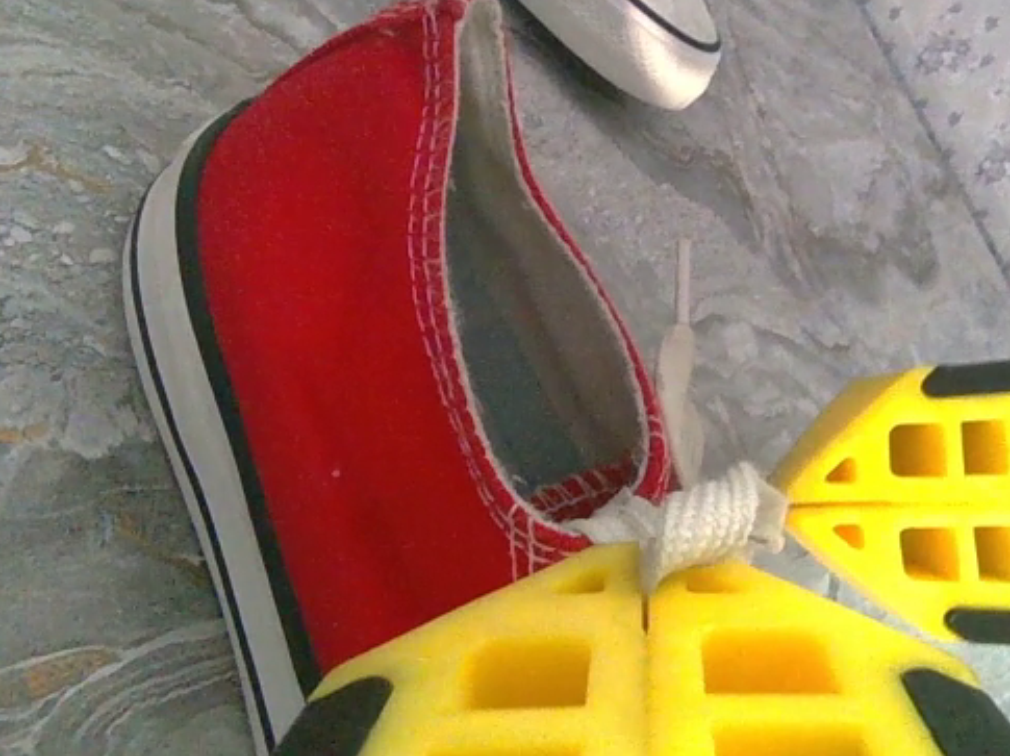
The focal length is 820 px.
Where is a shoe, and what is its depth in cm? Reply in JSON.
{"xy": [398, 386], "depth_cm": 12.0}
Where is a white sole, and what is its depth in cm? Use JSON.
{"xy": [652, 63], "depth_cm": 27.6}
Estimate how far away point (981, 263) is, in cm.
62.4
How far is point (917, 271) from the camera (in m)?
0.498
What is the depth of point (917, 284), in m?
0.487
